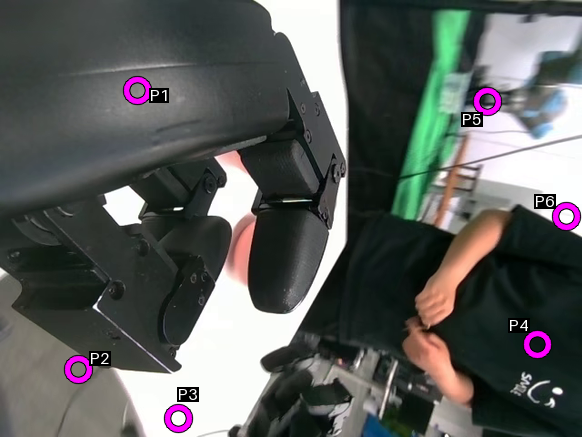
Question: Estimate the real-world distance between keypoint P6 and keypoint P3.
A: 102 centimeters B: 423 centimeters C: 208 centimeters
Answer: C

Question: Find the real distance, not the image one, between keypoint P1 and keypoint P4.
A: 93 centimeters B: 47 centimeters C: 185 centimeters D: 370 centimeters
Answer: A

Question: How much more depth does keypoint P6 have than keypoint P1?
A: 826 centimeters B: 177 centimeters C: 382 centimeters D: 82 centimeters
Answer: B

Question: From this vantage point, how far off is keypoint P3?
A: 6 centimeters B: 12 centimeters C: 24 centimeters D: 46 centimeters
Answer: D

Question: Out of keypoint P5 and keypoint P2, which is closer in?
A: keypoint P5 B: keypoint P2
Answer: B

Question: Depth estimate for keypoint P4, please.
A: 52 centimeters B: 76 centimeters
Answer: B

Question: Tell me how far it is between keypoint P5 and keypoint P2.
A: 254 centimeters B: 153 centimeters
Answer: B

